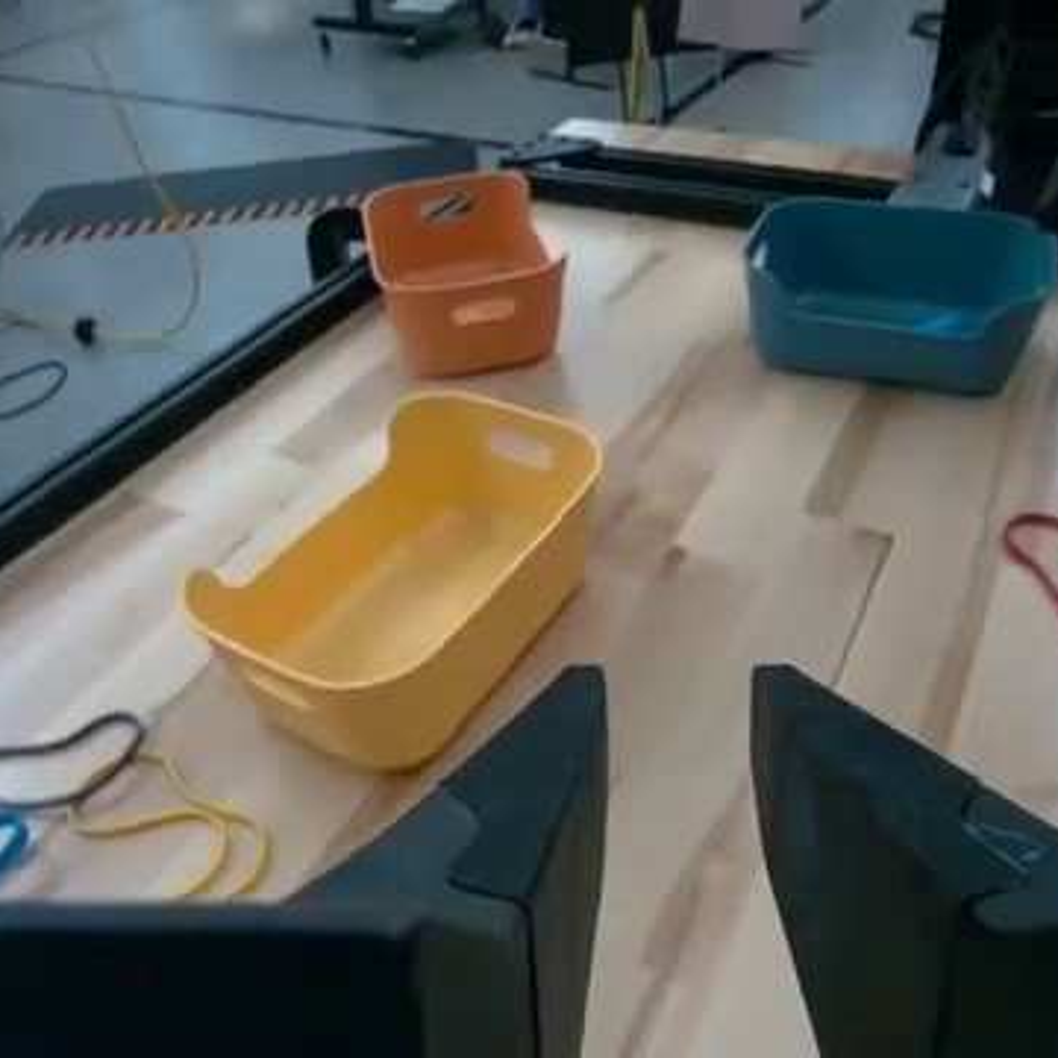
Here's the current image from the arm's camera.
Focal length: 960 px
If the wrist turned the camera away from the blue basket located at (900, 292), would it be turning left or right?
left
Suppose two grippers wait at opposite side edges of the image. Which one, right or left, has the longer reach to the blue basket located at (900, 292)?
left
